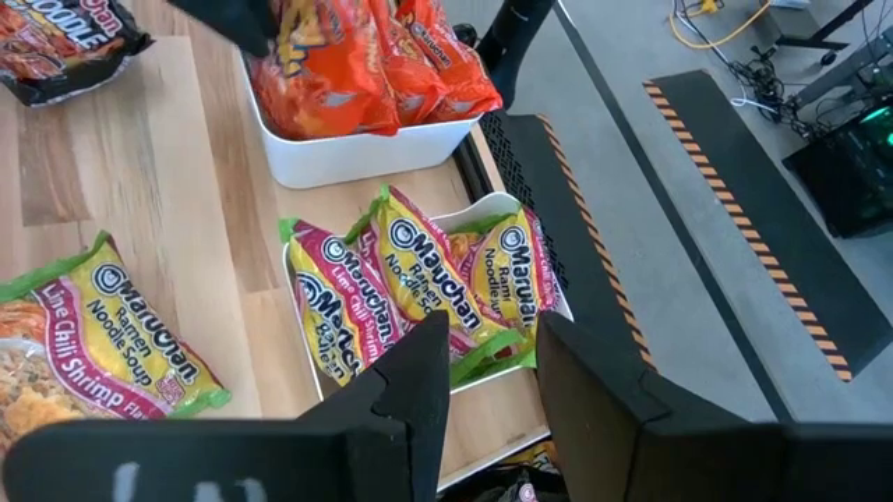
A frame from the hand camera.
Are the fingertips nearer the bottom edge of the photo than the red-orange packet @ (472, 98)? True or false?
True.

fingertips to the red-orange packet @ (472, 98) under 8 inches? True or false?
False.

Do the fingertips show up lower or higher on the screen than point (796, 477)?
Higher.

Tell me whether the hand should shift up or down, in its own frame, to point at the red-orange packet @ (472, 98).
Up.

